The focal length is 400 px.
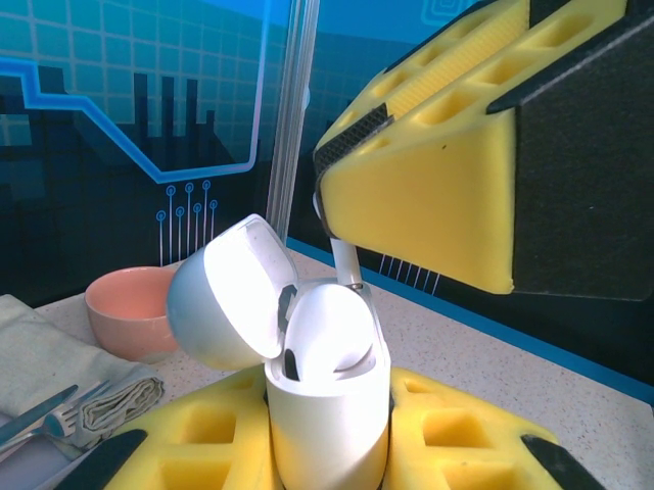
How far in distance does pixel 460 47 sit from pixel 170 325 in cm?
8.4

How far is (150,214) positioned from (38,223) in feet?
0.515

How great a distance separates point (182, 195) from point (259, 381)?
630 mm

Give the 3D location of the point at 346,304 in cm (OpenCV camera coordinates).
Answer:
(0.3, 1.0, 6.7)

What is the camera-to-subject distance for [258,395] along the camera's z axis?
0.072 meters

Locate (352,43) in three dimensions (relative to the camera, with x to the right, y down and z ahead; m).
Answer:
(0.045, -0.358, 0.703)

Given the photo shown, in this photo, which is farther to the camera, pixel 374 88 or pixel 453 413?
pixel 374 88

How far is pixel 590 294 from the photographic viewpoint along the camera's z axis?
7.8 cm

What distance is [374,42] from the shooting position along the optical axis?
68.2 centimetres

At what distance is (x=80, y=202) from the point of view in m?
0.518

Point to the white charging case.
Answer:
(329, 413)

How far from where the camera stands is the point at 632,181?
0.218 feet

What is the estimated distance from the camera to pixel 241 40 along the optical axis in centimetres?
65.0

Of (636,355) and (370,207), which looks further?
(636,355)

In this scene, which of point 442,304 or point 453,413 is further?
point 442,304

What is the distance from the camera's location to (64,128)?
1.554 ft

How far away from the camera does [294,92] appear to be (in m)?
0.758
